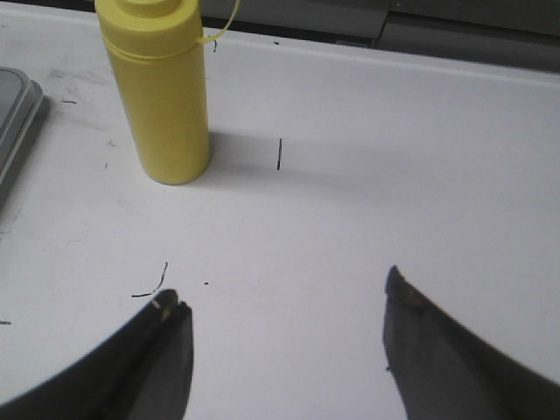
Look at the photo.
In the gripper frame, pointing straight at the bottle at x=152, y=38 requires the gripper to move up.
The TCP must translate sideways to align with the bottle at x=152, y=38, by 7.7 centimeters to the left.
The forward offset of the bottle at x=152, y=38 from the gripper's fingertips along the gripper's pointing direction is 17.0 centimeters.
